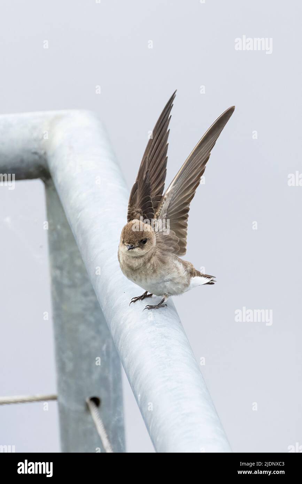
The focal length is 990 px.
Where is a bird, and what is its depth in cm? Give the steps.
Position in the image: (164, 217)
Endpoints: (148, 307), (176, 91)
Apparent size = sqrt((176 - 148)**2 + (307 - 91)**2) = 218 px
Physical size ~ 15.0 cm
Depth = focal length * physical size / apparent size = 990 * 15.0 / 218 = 68.1 cm
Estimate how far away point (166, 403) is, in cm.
44.4
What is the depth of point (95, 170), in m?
0.616
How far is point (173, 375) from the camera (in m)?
0.455
